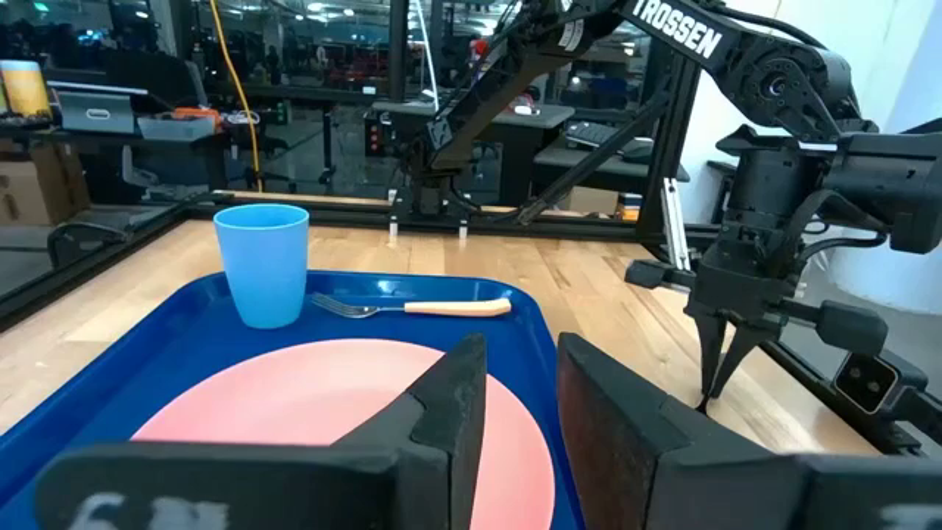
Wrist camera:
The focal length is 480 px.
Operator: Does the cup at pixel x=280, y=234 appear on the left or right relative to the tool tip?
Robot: Left.
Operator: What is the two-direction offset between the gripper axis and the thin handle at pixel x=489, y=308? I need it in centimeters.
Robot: 0.3 cm right, 15.5 cm down.
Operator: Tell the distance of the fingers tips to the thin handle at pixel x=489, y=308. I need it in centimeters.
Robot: 39.4 cm.
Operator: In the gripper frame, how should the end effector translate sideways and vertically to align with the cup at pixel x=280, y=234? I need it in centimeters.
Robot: 18.0 cm left, 5.7 cm down.
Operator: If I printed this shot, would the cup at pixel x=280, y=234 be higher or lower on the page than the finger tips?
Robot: Higher.
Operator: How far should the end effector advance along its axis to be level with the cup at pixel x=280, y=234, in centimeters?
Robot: 29.9 cm.
